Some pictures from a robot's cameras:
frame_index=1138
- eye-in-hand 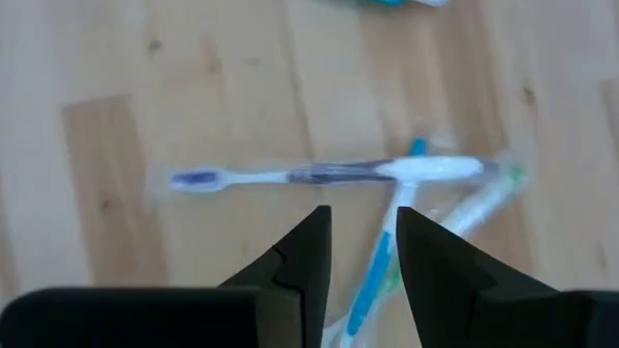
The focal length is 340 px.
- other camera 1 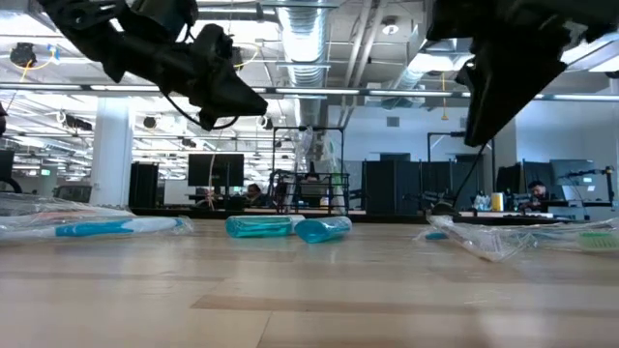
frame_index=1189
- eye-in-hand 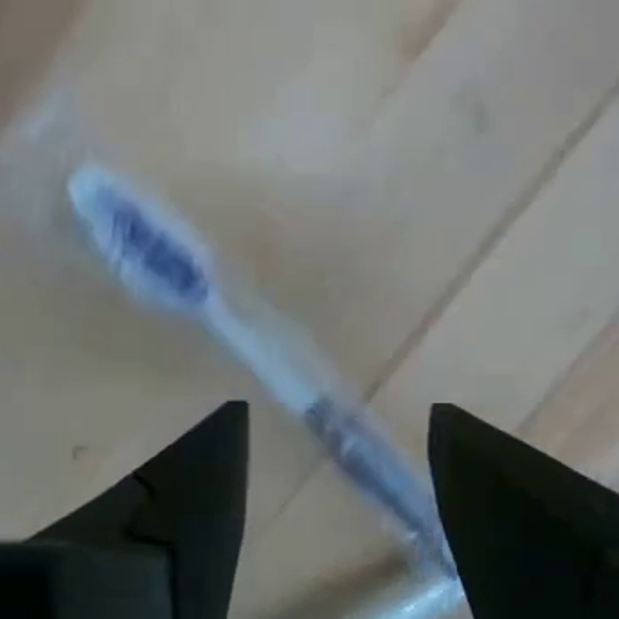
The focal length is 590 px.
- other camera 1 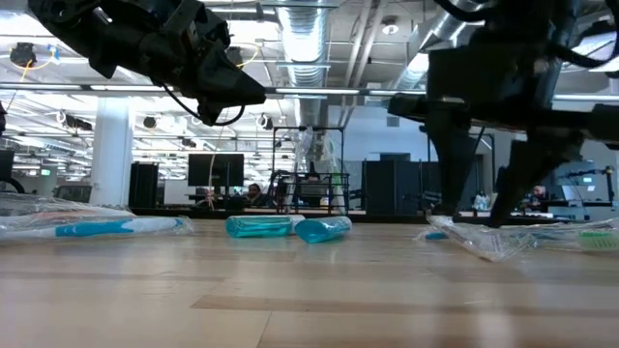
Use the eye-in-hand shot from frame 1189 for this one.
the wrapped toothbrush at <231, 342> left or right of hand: Left.
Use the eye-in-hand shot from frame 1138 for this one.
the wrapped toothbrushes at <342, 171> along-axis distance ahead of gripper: 9 centimeters.
